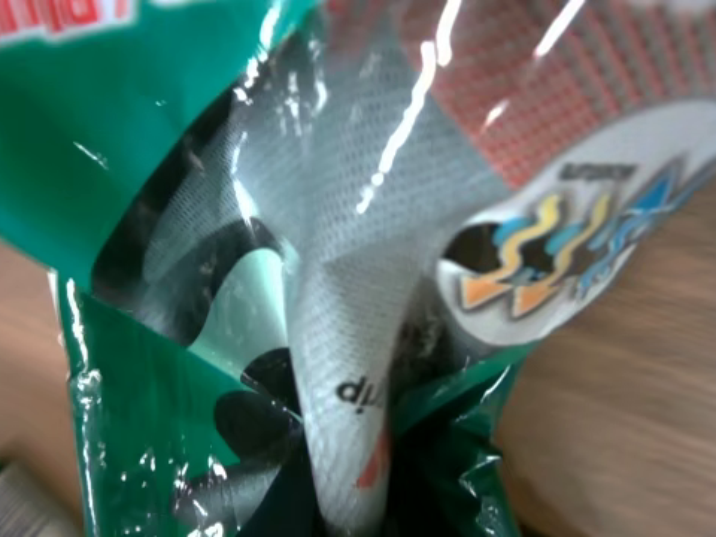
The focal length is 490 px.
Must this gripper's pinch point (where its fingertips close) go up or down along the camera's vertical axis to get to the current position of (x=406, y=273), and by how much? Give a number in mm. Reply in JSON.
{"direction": "up", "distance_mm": 34}

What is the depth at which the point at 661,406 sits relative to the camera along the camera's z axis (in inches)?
3.61

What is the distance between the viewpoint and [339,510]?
0.212ft

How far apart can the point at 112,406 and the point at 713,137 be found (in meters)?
0.154

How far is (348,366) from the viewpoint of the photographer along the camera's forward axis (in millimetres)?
61

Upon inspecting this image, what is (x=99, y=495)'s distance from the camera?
0.156 meters

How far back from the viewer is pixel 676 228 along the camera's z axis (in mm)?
76

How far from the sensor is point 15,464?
172mm

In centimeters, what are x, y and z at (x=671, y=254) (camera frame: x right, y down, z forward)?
(5.1, -0.2, 7.8)

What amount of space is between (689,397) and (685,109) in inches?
2.17

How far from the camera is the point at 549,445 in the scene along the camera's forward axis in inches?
4.06

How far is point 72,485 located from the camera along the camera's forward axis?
0.547ft

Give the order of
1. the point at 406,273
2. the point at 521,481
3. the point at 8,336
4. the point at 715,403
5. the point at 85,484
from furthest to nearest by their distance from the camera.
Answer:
the point at 85,484 > the point at 8,336 > the point at 521,481 > the point at 715,403 > the point at 406,273

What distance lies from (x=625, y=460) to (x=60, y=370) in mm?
146

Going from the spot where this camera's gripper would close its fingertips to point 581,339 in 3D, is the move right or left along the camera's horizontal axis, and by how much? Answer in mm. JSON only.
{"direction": "right", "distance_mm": 42}

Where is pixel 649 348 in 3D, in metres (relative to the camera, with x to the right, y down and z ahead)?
(0.052, 0.014, 0.087)

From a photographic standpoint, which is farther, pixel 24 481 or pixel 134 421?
pixel 24 481

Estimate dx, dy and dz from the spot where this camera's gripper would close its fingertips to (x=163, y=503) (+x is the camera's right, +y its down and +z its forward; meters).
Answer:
(-0.060, 0.039, 0.055)

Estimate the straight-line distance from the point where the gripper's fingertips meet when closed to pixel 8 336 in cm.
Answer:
10.8

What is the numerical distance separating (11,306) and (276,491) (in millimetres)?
107

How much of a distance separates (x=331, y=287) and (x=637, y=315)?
57 mm

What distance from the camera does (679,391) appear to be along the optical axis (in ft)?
0.292

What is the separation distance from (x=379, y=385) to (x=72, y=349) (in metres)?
0.110

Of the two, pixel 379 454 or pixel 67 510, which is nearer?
pixel 379 454

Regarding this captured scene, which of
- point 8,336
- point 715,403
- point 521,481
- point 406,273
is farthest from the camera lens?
point 8,336

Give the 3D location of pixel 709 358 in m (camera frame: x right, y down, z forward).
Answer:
(0.062, 0.016, 0.085)

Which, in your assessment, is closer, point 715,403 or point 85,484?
point 715,403
